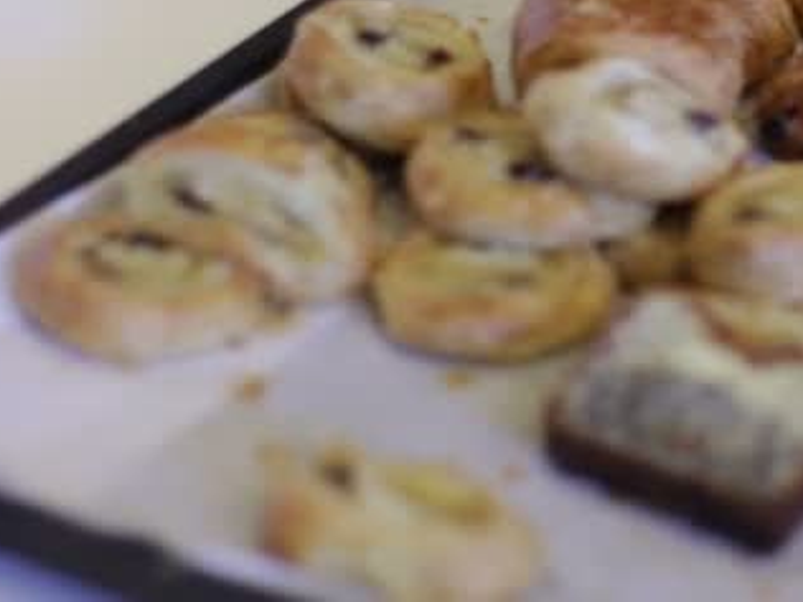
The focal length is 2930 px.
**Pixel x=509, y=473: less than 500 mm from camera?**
No.

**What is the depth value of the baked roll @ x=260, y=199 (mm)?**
~767 mm.

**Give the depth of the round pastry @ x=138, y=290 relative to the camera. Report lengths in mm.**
~742 mm.

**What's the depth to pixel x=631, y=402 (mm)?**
~707 mm.

